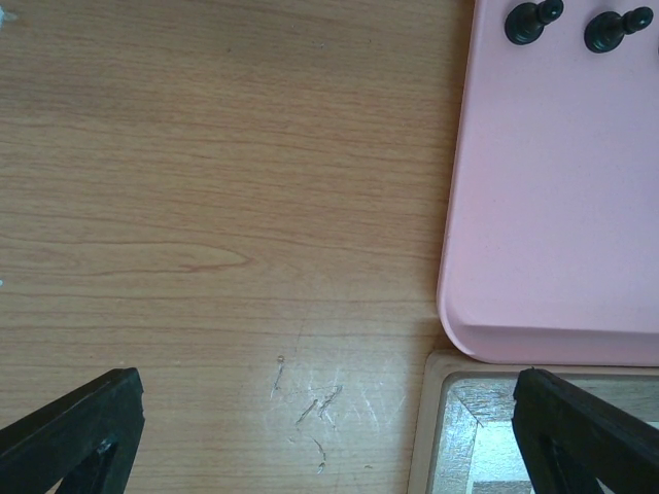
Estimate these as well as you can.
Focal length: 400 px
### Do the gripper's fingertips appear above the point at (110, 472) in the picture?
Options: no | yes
yes

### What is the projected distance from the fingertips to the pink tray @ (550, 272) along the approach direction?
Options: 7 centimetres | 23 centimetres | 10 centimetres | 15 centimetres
10 centimetres

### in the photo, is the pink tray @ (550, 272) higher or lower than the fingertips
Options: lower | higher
higher

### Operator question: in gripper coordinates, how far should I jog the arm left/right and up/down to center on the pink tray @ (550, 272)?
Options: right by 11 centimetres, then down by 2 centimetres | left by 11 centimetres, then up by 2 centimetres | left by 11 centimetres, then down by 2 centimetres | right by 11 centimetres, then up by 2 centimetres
right by 11 centimetres, then down by 2 centimetres

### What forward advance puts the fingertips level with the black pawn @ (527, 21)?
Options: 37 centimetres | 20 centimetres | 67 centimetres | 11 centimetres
11 centimetres

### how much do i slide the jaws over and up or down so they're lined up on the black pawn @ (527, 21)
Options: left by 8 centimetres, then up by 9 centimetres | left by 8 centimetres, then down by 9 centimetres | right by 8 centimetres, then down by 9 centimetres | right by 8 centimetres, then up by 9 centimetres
right by 8 centimetres, then up by 9 centimetres

